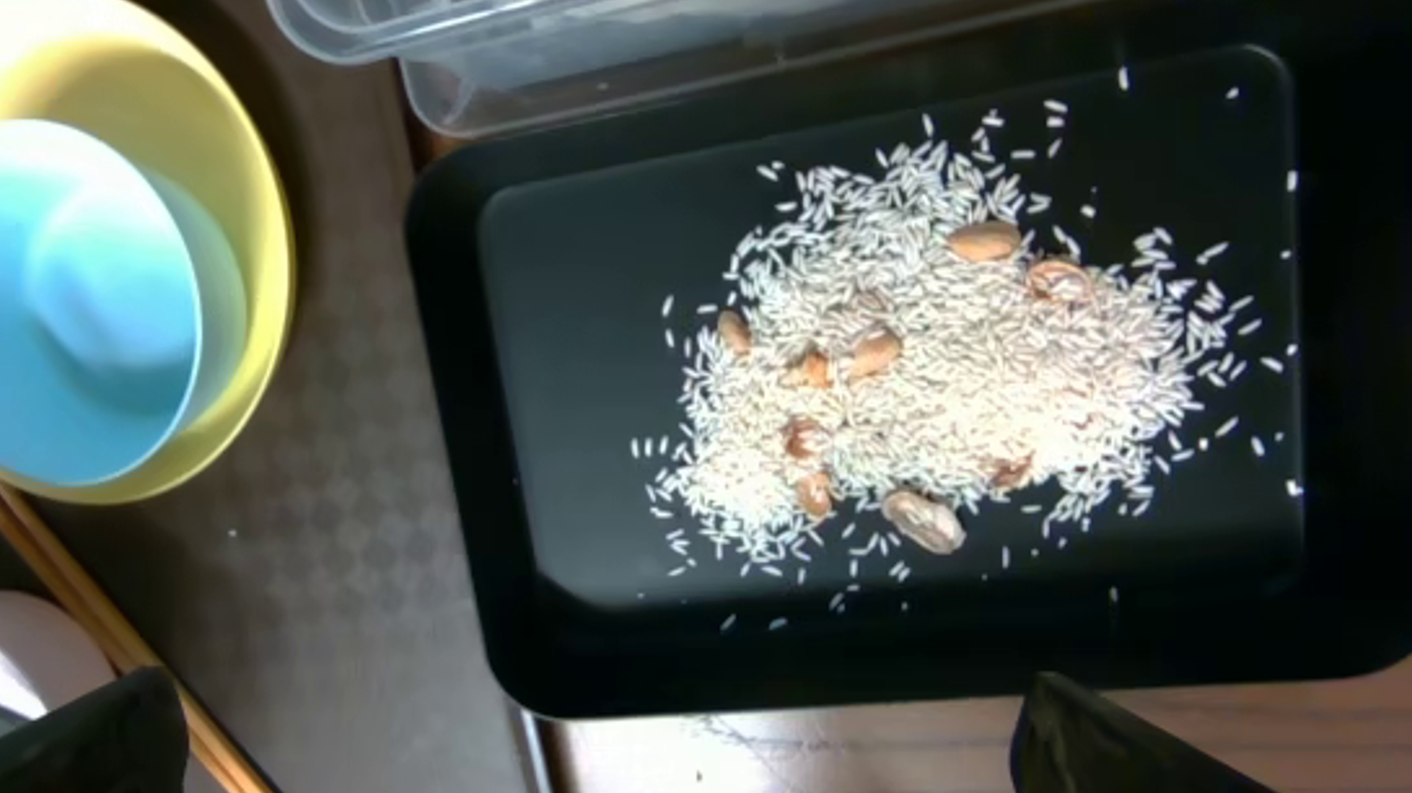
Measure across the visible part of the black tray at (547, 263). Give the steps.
Physical size ≈ 20.0 cm
Edges: (911, 52), (947, 696)
Size in pixels = √((947 − 911)² + (696 − 52)²) = 645 px
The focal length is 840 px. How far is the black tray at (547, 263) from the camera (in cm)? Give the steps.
Distance from the camera = focal length × physical size ÷ size in pixels = 840 × 20.0 ÷ 645 = 26.0 cm
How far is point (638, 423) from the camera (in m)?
0.29
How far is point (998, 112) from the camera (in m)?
0.25
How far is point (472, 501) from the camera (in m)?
0.29
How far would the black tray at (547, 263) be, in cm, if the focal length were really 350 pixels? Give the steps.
Distance from the camera = focal length × physical size ÷ size in pixels = 350 × 20.0 ÷ 645 = 10.9 cm
